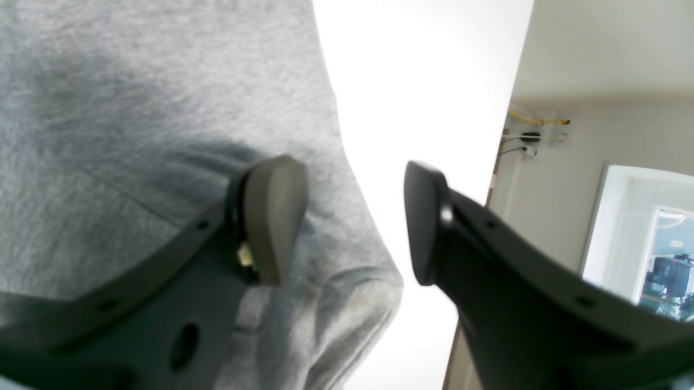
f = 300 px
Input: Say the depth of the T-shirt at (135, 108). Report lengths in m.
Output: approx. 0.119 m
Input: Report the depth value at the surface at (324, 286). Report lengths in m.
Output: approx. 0.139 m
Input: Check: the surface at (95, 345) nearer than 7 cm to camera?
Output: yes
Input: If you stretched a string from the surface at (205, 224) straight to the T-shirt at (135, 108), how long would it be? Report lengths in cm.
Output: approx. 7.2 cm
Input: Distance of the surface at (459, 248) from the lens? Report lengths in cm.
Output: approx. 7.8 cm
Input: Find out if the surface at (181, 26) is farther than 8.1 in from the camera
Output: no
